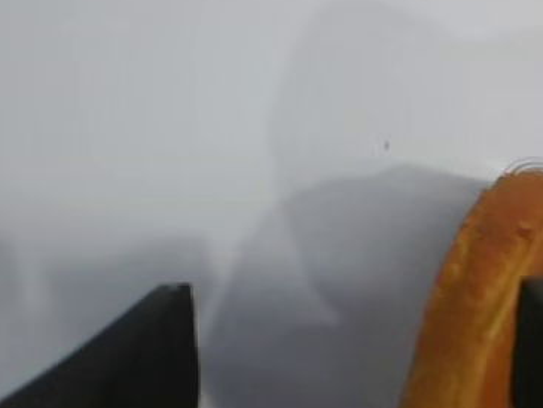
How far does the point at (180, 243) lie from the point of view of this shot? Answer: 254 mm.
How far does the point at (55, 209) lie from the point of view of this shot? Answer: 263 mm.
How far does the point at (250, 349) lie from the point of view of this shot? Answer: 249 mm.
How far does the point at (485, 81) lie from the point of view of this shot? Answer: 231 mm.
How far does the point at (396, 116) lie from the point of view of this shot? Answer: 237 mm.
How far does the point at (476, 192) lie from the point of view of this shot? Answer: 232 mm.
